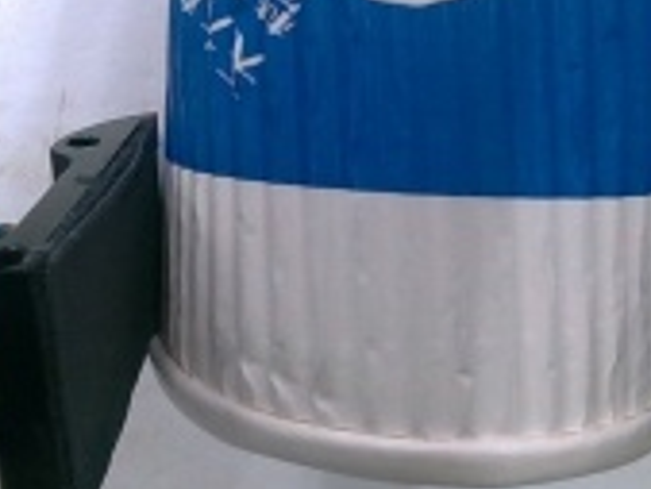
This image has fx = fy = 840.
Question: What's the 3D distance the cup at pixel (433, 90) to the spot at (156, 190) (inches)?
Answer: 1.5

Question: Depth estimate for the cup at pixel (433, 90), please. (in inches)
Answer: 2.9

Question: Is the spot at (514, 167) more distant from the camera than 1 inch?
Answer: Yes

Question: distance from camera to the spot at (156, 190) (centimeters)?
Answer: 9.8

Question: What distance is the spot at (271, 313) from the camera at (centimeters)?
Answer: 8.3

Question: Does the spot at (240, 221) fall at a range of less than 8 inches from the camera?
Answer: Yes

